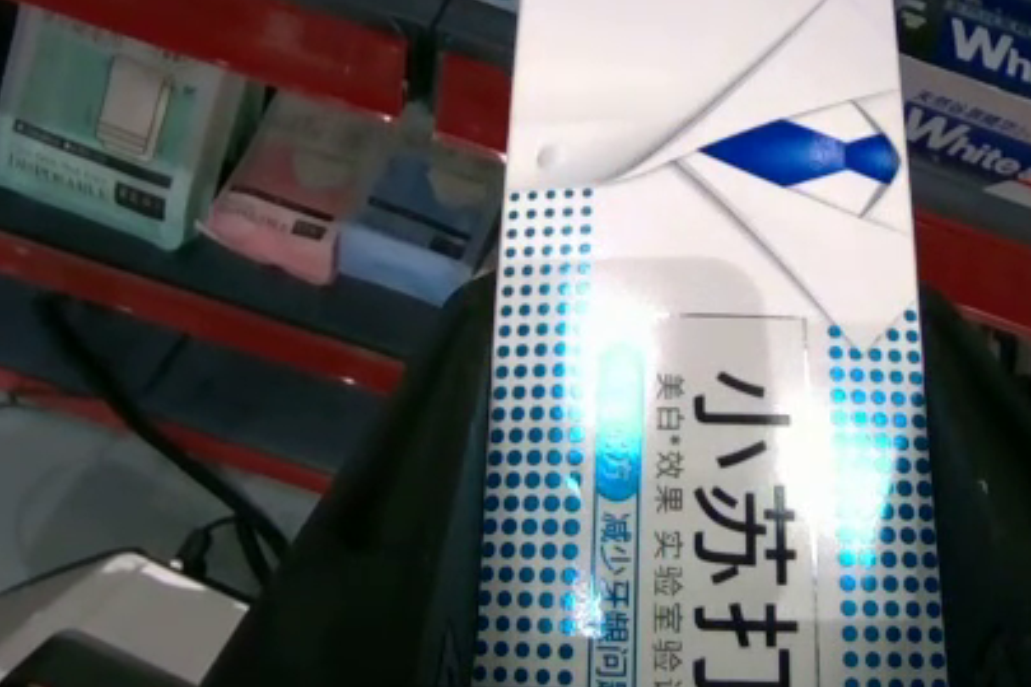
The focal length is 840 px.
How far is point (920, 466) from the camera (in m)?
0.100
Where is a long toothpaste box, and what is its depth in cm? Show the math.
Position in the image: (673, 372)
Edges: (500, 323), (917, 323)
Span in the image = 917 - 500 = 417 px
Real span: about 5.3 cm
Distance = focal length * real span / span in the image = 840 * 5.3 / 417 = 10.7 cm
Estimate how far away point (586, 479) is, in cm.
10.0
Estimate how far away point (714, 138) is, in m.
0.111
